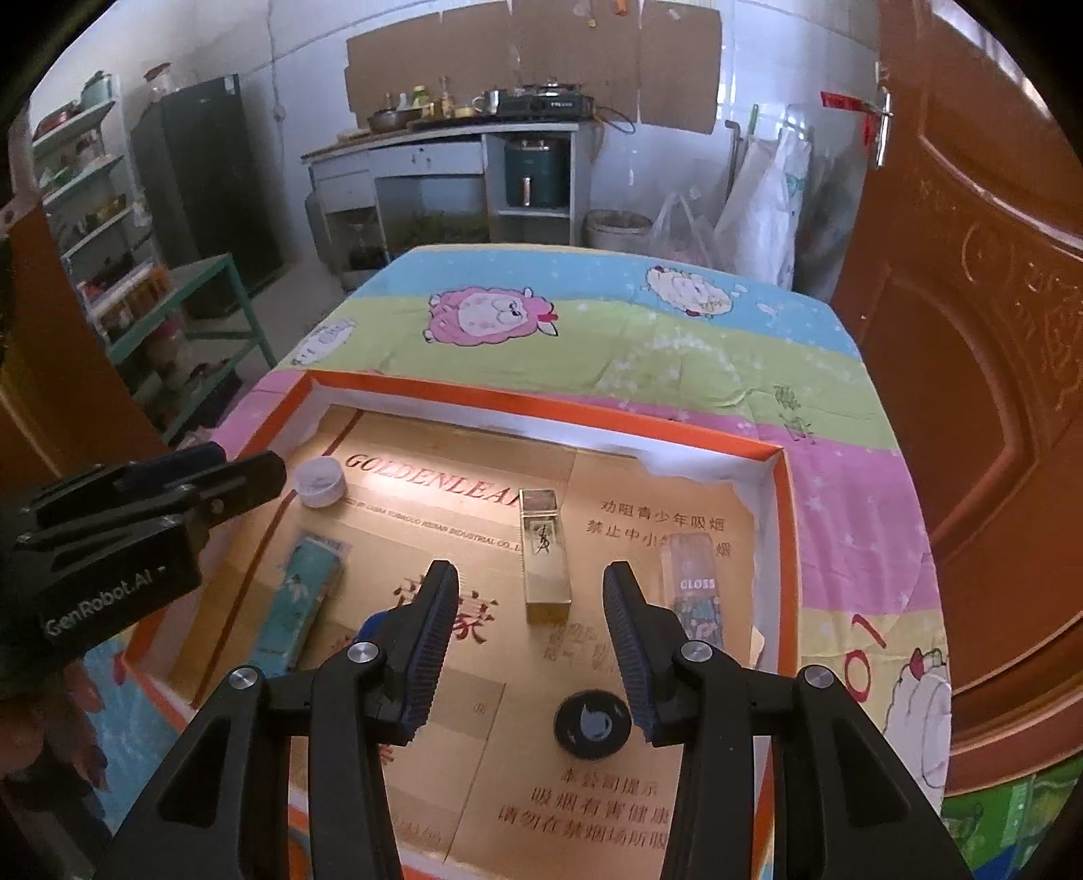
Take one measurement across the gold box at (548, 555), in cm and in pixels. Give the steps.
Real size ≈ 1.8 cm
Edges: (522, 557), (566, 554)
Size in pixels = √((566 - 522)² + (557 - 554)²) = 44 px
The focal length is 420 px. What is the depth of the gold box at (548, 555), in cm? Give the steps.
Distance from the camera = focal length × real size / size in pixels = 420 × 1.8 / 44 = 17.2 cm
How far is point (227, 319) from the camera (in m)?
1.776
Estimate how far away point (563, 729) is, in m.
0.132
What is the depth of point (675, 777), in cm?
12.5
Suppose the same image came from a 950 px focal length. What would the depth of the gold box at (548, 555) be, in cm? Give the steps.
Distance from the camera = focal length × real size / size in pixels = 950 × 1.8 / 44 = 38.9 cm
